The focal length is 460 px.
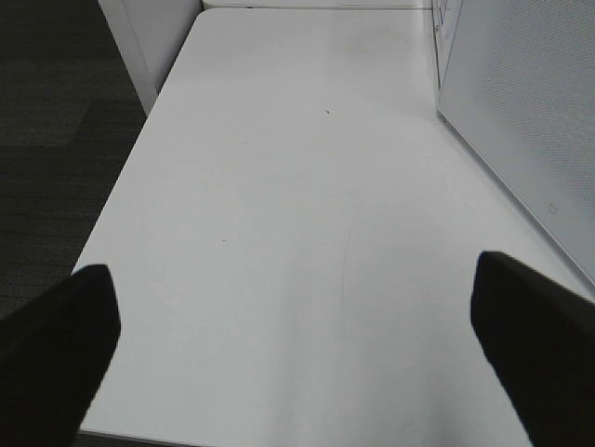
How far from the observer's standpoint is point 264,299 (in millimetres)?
394

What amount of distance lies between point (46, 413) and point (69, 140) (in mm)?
1639

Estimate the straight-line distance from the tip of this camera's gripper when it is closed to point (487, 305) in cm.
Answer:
4.8

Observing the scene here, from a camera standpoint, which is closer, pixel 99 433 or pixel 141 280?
pixel 99 433

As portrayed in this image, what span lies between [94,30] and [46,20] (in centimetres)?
26.0

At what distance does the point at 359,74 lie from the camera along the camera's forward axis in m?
0.58

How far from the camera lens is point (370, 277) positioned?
401mm

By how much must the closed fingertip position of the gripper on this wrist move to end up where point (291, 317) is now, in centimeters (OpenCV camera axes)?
(-0.4, 6.3, 26.2)

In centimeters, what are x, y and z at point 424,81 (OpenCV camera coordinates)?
(15.6, -14.8, 56.1)

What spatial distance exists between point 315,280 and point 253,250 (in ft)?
0.21

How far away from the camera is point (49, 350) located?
0.300 ft

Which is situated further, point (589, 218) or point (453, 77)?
point (453, 77)

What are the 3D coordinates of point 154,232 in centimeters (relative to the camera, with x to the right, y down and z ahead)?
(-13.6, 2.8, 44.5)

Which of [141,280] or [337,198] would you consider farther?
[337,198]

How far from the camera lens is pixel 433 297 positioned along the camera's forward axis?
1.270ft

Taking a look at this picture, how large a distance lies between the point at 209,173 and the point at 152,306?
15.4 cm

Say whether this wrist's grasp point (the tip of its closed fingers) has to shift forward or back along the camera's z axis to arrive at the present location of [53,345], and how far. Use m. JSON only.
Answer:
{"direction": "back", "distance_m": 0.028}

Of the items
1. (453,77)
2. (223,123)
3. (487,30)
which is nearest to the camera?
(487,30)

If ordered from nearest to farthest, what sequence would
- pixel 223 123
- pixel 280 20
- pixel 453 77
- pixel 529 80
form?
pixel 529 80 < pixel 453 77 < pixel 223 123 < pixel 280 20

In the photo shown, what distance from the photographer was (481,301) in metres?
0.12

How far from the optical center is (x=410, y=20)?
2.110ft

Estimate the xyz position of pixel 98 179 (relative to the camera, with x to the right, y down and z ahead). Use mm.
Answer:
(-610, -73, 1426)

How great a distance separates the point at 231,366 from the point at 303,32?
465 millimetres

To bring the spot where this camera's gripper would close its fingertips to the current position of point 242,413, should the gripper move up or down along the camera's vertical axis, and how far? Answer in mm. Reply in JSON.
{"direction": "down", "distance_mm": 123}

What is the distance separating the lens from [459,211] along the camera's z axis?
1.440 feet

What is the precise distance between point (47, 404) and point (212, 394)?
0.916 feet

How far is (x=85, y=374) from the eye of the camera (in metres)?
0.10
